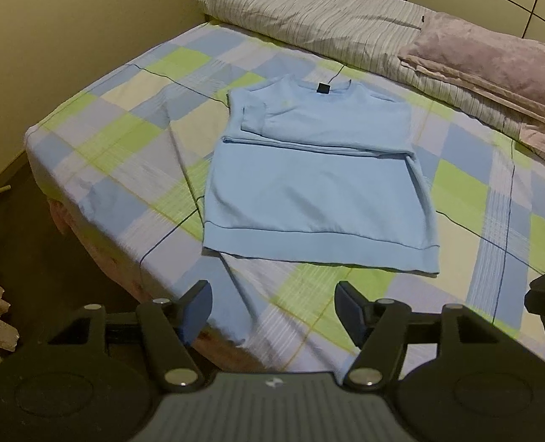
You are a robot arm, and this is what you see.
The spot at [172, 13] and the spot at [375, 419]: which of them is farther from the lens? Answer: the spot at [172, 13]
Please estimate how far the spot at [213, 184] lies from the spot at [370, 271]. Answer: 325mm
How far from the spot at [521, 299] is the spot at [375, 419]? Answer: 653mm
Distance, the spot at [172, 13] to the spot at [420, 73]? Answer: 1722mm
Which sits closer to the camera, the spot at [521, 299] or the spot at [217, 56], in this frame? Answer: the spot at [521, 299]
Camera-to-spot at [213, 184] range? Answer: 581mm
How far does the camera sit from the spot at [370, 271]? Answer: 507mm
